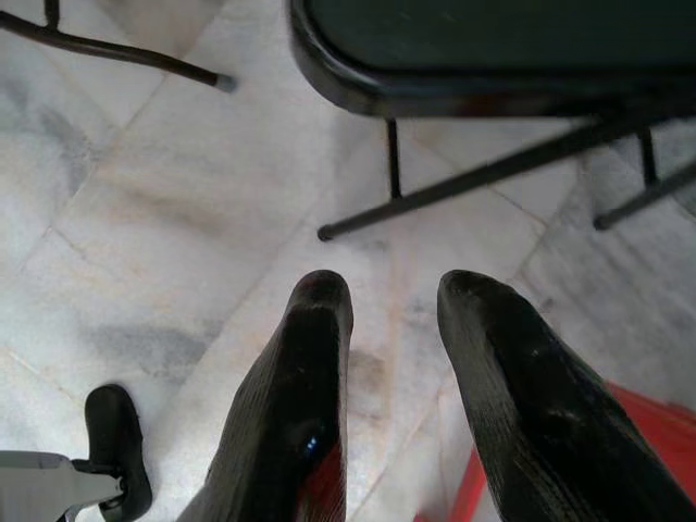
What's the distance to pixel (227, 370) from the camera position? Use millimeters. About 640 mm.
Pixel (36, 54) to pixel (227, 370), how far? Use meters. About 0.584 m.
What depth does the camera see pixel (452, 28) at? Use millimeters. About 254 mm.
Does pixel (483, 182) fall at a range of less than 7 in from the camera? Nope.
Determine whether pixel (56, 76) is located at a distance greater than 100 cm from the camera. Nope.
